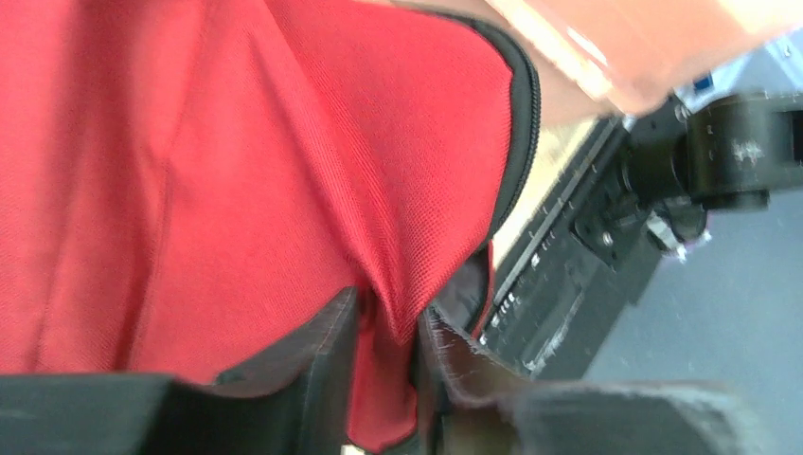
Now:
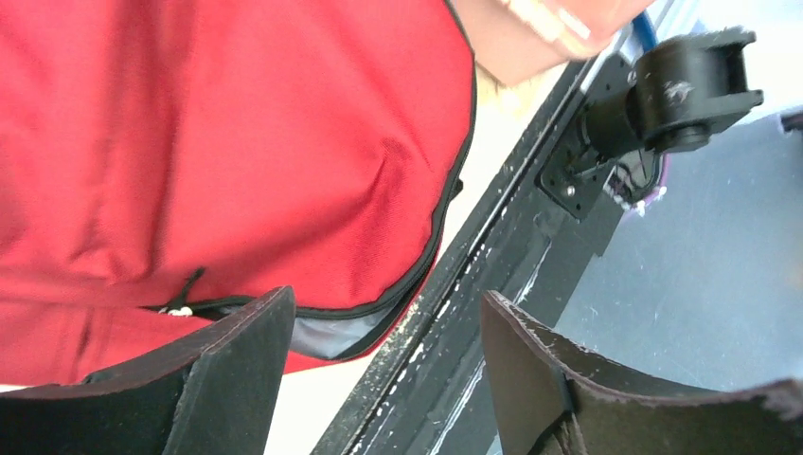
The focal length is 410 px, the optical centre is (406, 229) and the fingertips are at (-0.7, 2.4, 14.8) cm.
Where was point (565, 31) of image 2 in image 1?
[612, 87]
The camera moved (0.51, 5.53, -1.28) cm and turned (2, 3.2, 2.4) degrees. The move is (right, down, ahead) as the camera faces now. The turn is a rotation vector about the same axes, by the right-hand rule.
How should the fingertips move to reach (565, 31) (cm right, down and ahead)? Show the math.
Match in image 1: (612, 87)
Lens distortion: small
With the camera's turn undone = (612, 87) rotated by (-2, -3.2, -2.4) degrees = (576, 99)
Shift in y = 99 - 31 = 68 px
Pixels from centre = 99 - 229 = -130 px
Depth = (focal length * move down - pixels from centre * move ahead) / shift = (410 * 5.53 - (-130) * (-1.28)) / 68 = (2267.3 - 166.4) / 68 = 2100.9 / 68 = 30.9 cm
Right of the camera = (x - centre x) * depth / focal length = (565 - 406) * 30.9 / 410 = 12.0 cm
Down from the camera = (y - centre y) * depth / focal length = (31 - 229) * 30.9 / 410 = -14.9 cm
From the fingertips = (right, down, depth) - fingertips = (12.0, -14.9, 30.9) - (-0.7, 2.4, 14.8) = (12.7, -17.3, 16.1) cm
If I closed now, would that point be between the fingertips? no
